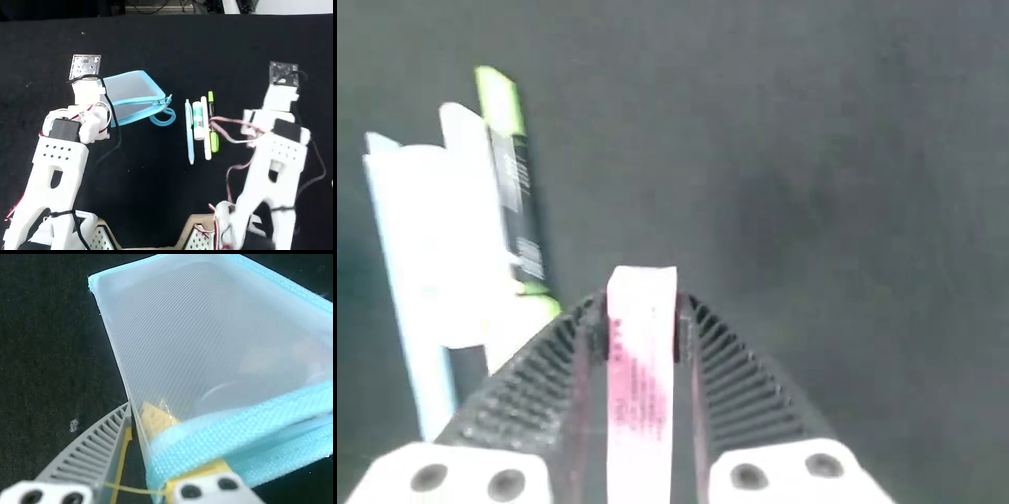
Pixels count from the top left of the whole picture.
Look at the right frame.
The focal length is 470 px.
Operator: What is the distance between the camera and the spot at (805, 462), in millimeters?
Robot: 77mm
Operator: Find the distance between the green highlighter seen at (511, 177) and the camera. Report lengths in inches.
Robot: 8.5in
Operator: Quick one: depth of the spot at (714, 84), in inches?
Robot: 8.9in
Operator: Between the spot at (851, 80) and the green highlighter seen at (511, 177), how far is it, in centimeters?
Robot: 16.9cm
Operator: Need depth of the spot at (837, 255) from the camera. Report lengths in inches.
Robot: 9.0in
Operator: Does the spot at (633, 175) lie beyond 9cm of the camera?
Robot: yes
